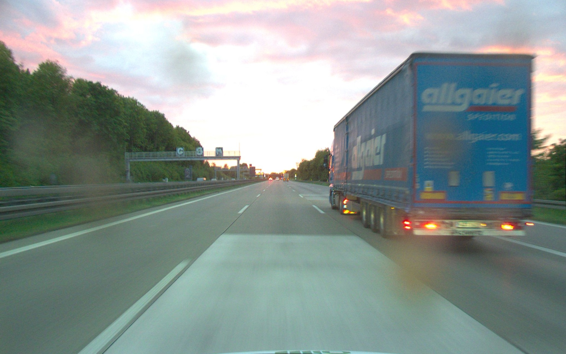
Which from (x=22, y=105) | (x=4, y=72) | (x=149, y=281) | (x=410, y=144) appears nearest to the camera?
(x=149, y=281)

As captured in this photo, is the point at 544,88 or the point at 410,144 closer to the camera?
the point at 544,88

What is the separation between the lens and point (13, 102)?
228 feet

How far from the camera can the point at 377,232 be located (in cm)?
1366

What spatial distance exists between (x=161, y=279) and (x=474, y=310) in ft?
14.1

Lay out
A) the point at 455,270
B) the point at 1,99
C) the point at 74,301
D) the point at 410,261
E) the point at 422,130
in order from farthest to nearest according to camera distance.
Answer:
the point at 1,99, the point at 422,130, the point at 410,261, the point at 455,270, the point at 74,301

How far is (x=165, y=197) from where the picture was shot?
29.1 metres

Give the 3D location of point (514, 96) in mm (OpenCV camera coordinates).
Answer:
(4174, -1368, 8746)

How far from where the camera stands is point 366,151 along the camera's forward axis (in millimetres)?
15184

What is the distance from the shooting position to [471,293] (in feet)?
20.8

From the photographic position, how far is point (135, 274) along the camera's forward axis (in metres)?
7.23

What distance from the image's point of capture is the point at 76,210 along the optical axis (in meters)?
16.9

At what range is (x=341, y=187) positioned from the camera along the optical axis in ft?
67.2

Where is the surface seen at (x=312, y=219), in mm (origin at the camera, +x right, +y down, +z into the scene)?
(931, 1601, 17484)

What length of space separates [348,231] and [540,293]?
7.52 m

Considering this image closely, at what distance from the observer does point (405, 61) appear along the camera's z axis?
1049cm

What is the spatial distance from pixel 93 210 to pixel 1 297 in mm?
12925

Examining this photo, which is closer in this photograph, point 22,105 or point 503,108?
point 503,108

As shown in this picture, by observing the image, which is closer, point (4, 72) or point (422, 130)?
point (422, 130)

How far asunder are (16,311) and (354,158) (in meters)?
13.4

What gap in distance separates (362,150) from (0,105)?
220ft

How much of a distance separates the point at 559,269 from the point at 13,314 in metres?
8.12

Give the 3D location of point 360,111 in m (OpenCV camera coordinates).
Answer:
(2.51, -2.05, 16.37)
